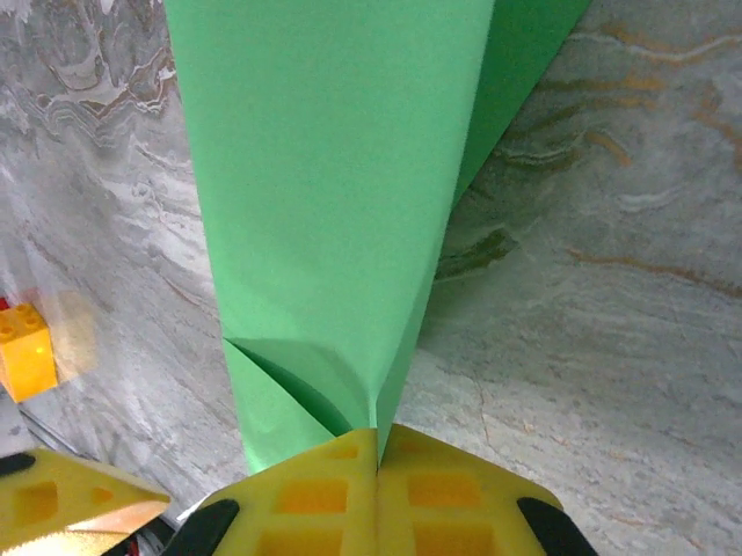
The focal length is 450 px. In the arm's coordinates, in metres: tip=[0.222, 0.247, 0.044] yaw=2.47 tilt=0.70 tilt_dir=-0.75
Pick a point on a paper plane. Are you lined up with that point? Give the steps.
Paper plane: pixel (325, 174)
Spot straight below the gripper: (452, 382)
Error right in the image ≈ -0.028 m
Error up in the image ≈ 0.052 m
Image right, in the arm's axes = (cos(yaw), sin(yaw)) = (cos(2.47), sin(2.47)) = (-0.783, 0.622)
Image up, in the arm's axes = (-sin(yaw), cos(yaw)) = (-0.622, -0.783)
Move = error right × image right + error up × image up = -0.028 × (-0.783, 0.622) + 0.052 × (-0.622, -0.783) = (-0.010, -0.058) m
Goal = tip + move = (0.222, 0.247) + (-0.010, -0.058) = (0.212, 0.189) m
Distance to move = √((-0.010)² + (-0.058)²) = 0.059 m
Lined up (within 0.02 m)? 0.059 ≥ 0.02, so no
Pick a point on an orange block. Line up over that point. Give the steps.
Orange block: pixel (23, 348)
Spot straight below the gripper: (452, 382)
Error right in the image ≈ -0.353 m
Error up in the image ≈ -0.106 m, after correcting for the viewing angle (in raw pixels, the point is above the landing spot)
Image right, in the arm's axes = (cos(yaw), sin(yaw)) = (cos(2.47), sin(2.47)) = (-0.783, 0.622)
Image up, in the arm's axes = (-sin(yaw), cos(yaw)) = (-0.622, -0.783)
Move = error right × image right + error up × image up = -0.353 × (-0.783, 0.622) + (-0.106) × (-0.622, -0.783) = (0.342, -0.137) m
Goal = tip + move = (0.222, 0.247) + (0.342, -0.137) = (0.564, 0.110) m
Distance to move = √(0.342² + (-0.137)²) = 0.368 m
Lined up before moving (within 0.02 m)? 0.368 ≥ 0.02, so no
